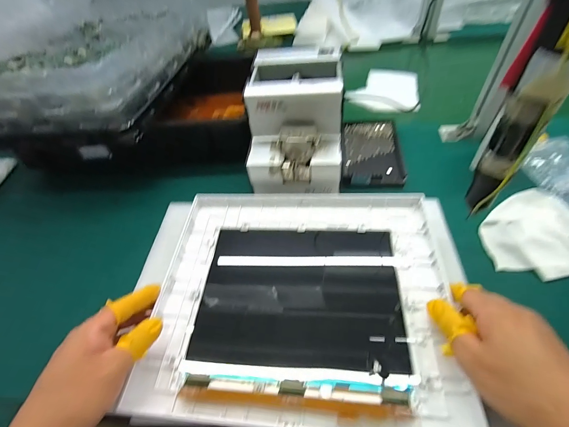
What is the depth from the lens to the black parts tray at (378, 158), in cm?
46.7
